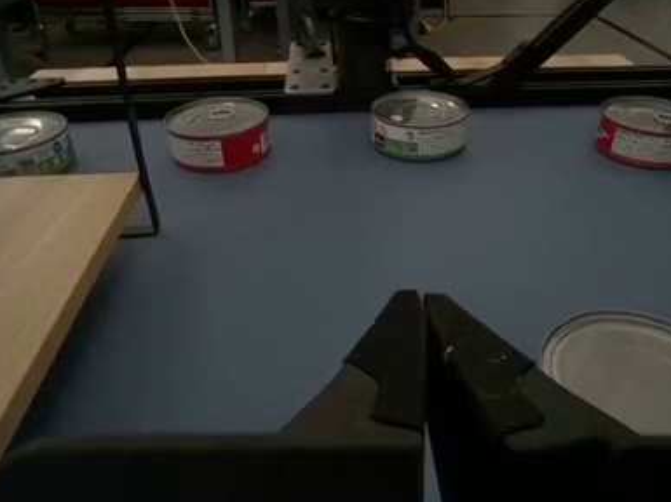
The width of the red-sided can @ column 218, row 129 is 3.0 in.
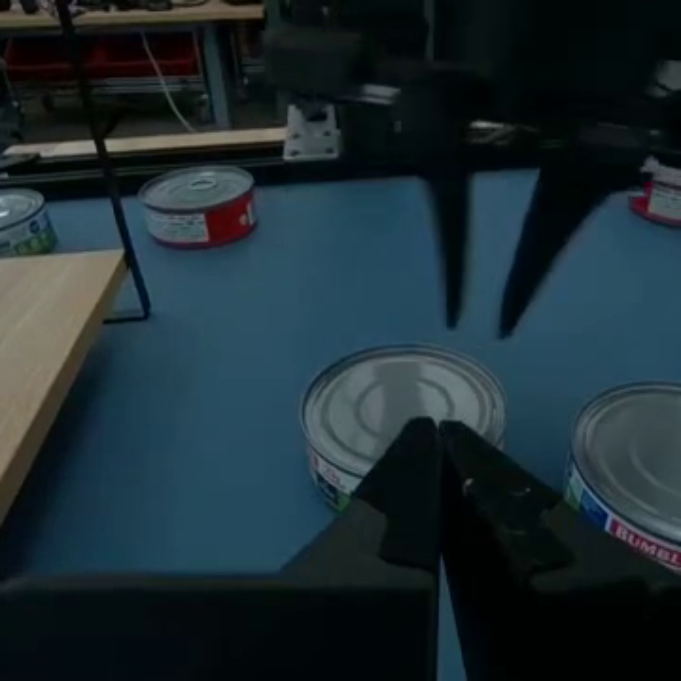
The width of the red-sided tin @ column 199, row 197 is 3.0 in.
